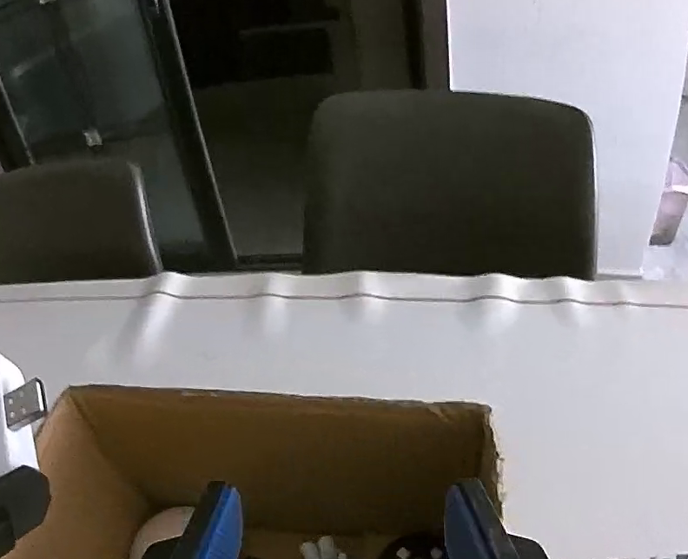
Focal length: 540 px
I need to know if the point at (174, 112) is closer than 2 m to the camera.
yep
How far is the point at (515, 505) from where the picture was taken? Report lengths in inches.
Maybe 13.5 in.
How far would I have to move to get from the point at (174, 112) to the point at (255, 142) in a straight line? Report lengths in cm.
Roughly 111.9 cm.
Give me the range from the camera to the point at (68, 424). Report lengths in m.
About 0.269 m.
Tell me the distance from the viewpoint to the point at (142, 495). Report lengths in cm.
Looks like 33.5 cm.
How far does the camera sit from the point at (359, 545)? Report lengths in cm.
That's 31.9 cm.
